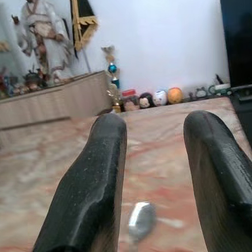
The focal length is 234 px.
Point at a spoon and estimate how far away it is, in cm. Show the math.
Pixel: (141, 221)
Endpoints: (128, 226), (153, 226)
Span in pixels = 153 - 128 = 25 px
Physical span ≈ 3.4 cm
Distance = focal length · physical span / span in pixels = 234 · 3.4 / 25 = 31.8 cm
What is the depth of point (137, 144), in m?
0.625
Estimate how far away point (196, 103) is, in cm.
89.7
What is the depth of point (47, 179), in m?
0.544
